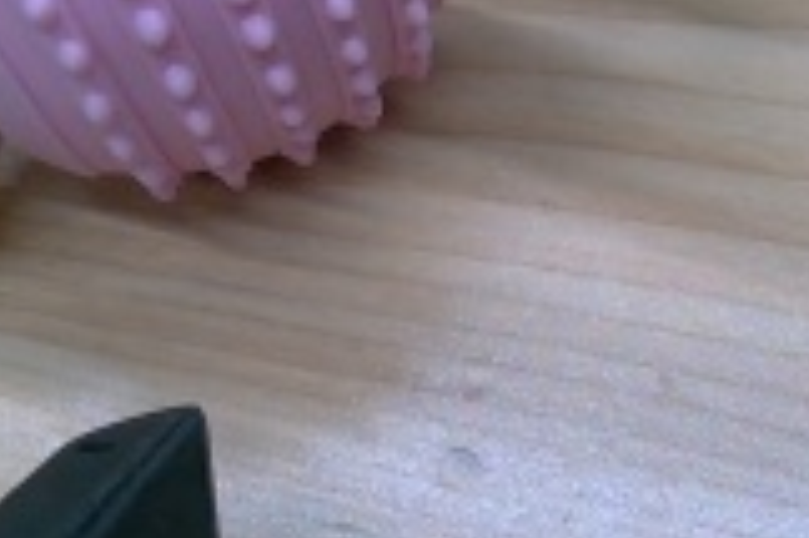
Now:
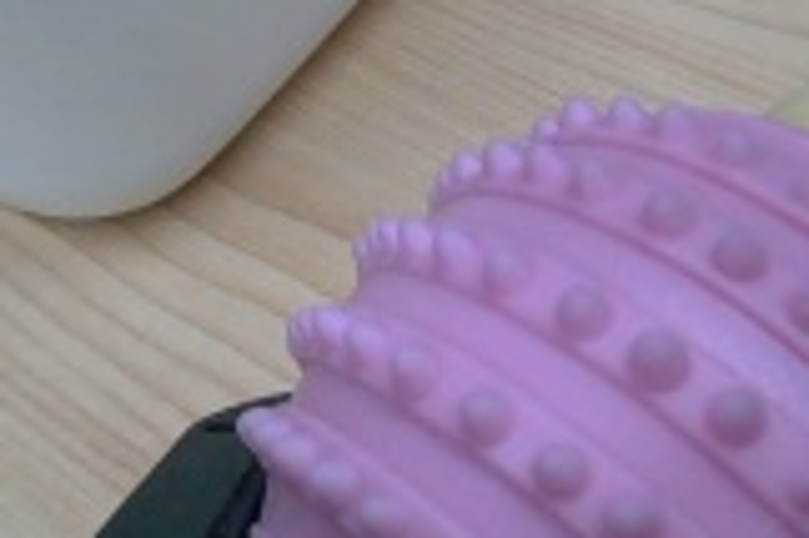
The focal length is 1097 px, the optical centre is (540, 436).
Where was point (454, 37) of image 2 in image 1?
out of view
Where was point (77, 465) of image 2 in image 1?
out of view
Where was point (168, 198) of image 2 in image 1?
out of view
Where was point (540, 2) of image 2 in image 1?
out of view
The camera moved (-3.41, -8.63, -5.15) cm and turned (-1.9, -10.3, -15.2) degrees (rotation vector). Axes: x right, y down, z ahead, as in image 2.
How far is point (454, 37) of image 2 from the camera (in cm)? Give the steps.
In image 1: out of view, so can't triangulate
Depth by eye ≈ 25.0 cm
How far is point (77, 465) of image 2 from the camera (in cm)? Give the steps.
In image 1: out of view, so can't triangulate
Depth by eye ≈ 20.5 cm
